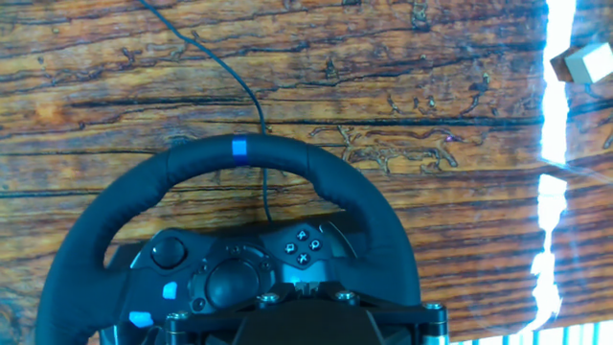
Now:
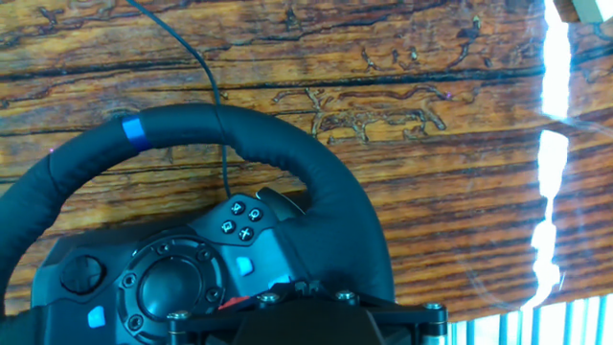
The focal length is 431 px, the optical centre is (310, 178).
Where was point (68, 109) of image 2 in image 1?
[134, 134]
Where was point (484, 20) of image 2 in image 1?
[492, 77]
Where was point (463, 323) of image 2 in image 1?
[468, 341]
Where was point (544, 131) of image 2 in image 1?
[543, 172]
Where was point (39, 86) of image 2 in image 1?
[112, 113]
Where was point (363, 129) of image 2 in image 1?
[386, 163]
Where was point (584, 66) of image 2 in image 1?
[577, 119]
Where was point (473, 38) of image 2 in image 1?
[483, 91]
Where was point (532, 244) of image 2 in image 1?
[531, 272]
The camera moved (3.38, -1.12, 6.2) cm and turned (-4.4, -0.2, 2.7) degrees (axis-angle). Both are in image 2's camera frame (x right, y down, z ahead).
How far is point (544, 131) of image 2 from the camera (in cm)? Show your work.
In image 1: (543, 172)
Lens distortion: small
Corrected for the turn = (543, 172) rotated by (4.4, 0.2, -2.7) degrees = (545, 128)
Shift in y = 128 − 131 = -3 px, too small to triangulate
Depth by eye ≈ 44.1 cm
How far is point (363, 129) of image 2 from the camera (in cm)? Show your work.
In image 1: (386, 163)
Lens distortion: small
Corrected for the turn = (386, 163) rotated by (4.4, 0.2, -2.7) degrees = (386, 126)
Shift in x = 386 − 363 = 23 px
Pixels from centre = 386 − 310 = 76 px
Depth = (focal length × move right − pixels from centre × move ahead) / shift = (431 × 3.38 − 76 × 6.2) / 23 = (1456.78 − 471.2) / 23 = 985.58 / 23 = 42.9 cm
